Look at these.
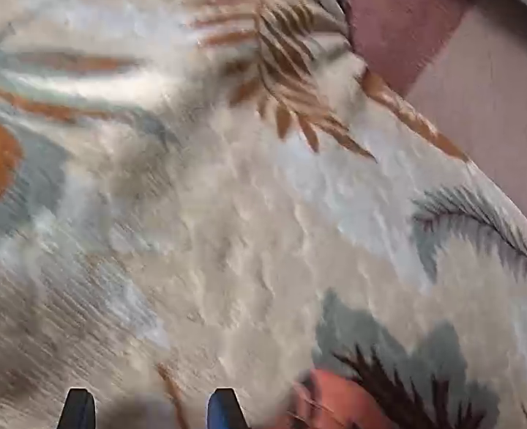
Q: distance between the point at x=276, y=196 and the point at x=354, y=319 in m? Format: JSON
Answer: {"estimate_m": 0.070}
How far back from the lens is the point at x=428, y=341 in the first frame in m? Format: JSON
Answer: {"estimate_m": 0.230}
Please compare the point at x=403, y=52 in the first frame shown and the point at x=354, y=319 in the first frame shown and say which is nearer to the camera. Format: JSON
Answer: {"estimate": "point at x=354, y=319 in the first frame shown"}
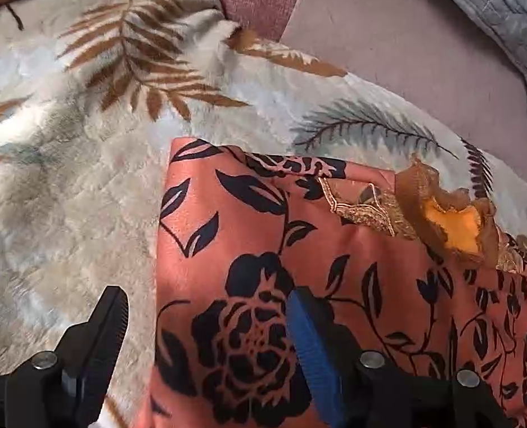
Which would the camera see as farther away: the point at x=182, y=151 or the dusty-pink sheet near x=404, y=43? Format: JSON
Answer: {"estimate": "dusty-pink sheet near x=404, y=43"}
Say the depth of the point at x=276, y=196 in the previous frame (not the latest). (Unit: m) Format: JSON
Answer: {"estimate_m": 0.219}
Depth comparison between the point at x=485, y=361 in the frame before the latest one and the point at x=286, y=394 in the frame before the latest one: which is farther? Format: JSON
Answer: {"estimate": "point at x=485, y=361 in the frame before the latest one"}
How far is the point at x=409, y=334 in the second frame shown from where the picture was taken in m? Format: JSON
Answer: {"estimate_m": 0.181}
